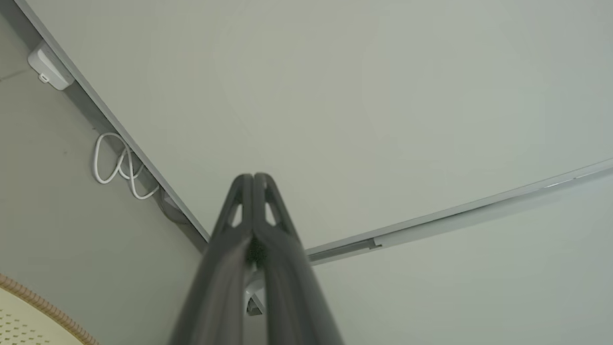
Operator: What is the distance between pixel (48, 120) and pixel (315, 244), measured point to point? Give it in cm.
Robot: The distance is about 72 cm.
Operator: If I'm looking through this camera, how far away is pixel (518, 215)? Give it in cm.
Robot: About 88 cm.
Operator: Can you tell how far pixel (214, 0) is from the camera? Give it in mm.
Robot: Pixel (214, 0) sits about 567 mm away.
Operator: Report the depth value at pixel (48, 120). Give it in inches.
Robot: It's about 24 in away.
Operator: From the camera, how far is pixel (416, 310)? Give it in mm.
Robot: Close to 1091 mm.
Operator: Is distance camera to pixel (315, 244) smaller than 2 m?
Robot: yes
